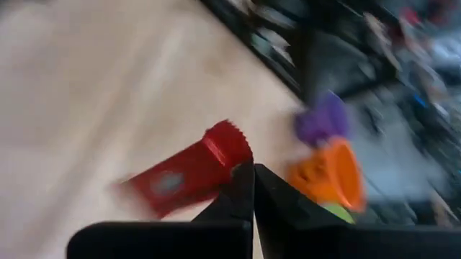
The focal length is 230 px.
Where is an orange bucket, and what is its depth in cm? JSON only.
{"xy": [325, 177], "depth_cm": 52.8}
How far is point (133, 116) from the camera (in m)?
0.367
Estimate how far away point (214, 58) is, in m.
0.531
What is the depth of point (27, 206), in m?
0.258
